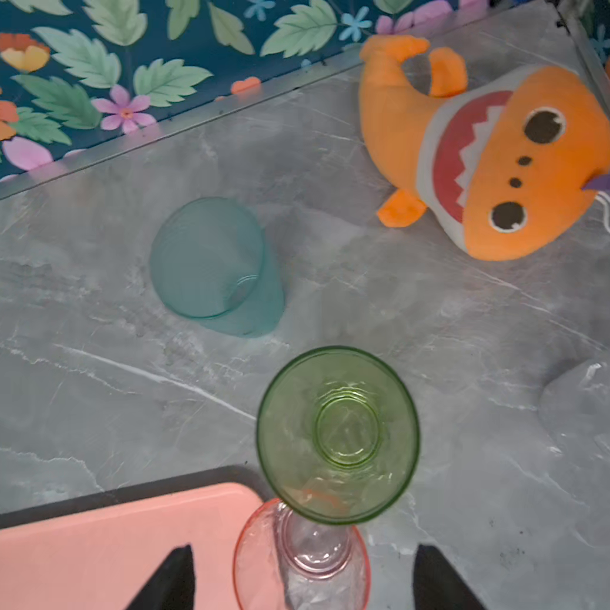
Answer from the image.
**Question:** How far in front of the tool tip does the orange shark plush at (495, 155) sit along the gripper's pointing direction, ignoring sideways offset (centimetres)? A rough figure will do. Number only.
**Answer:** 23

**Question:** sideways offset the orange shark plush at (495, 155) vs gripper
Report lengths in centimetres. A rough figure will do.
**Answer:** right 13

**Question:** If we only count the gripper's forward direction, how far is the salmon-pink plastic tray at (37, 586) from the fingertips (centimetres)? A rough figure will do. Number only.
**Answer:** 16

